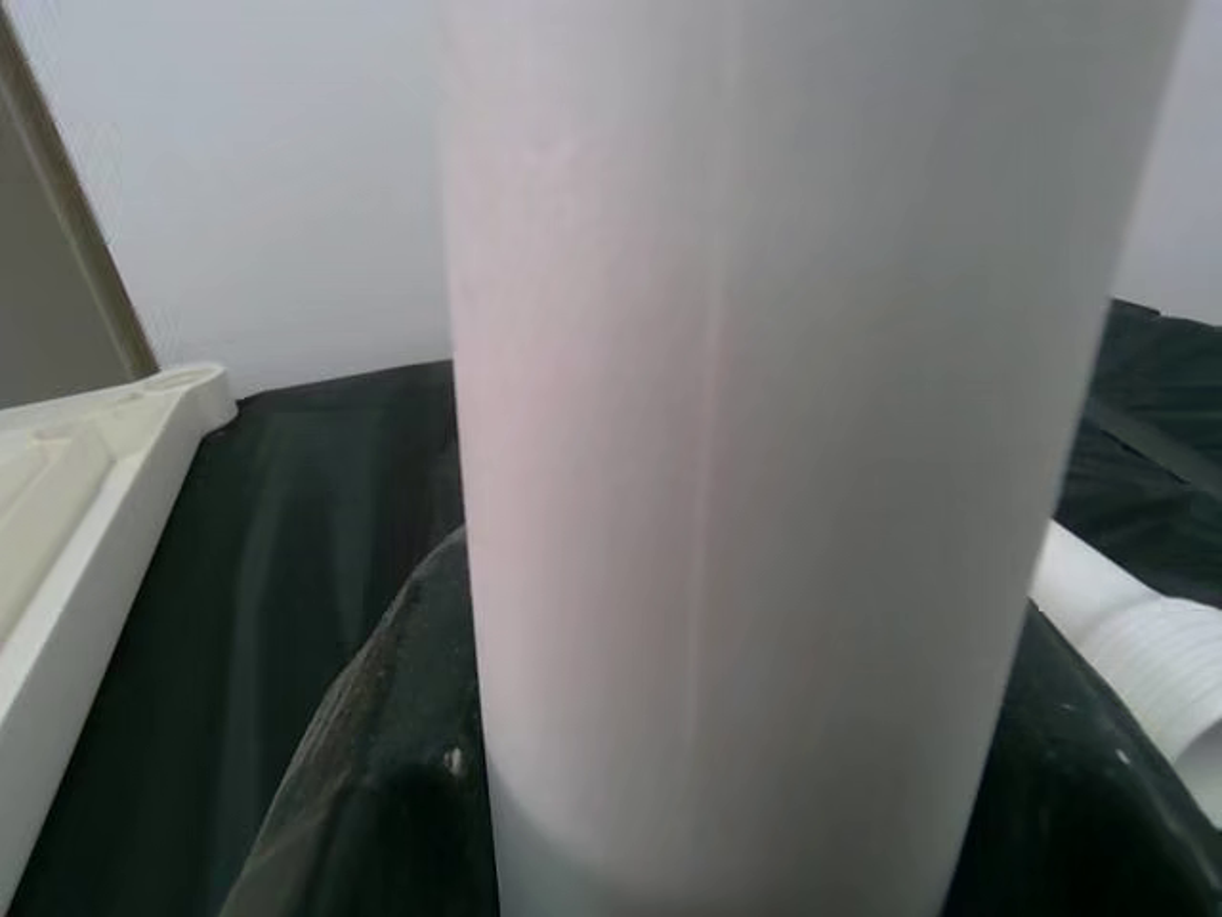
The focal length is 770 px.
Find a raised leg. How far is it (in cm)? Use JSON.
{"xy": [802, 423], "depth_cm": 5.0}
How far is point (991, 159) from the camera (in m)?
0.045
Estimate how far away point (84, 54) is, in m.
0.518
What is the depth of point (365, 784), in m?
0.054
